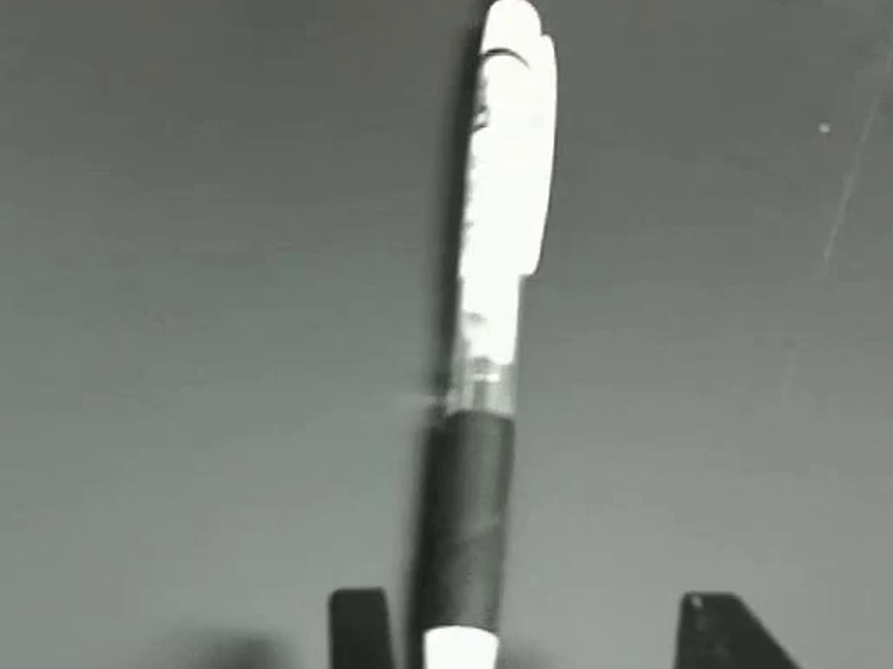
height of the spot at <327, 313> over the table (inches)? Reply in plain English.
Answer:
It's 0.0 in up.
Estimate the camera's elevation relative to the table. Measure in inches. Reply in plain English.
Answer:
It's 7.4 in up.
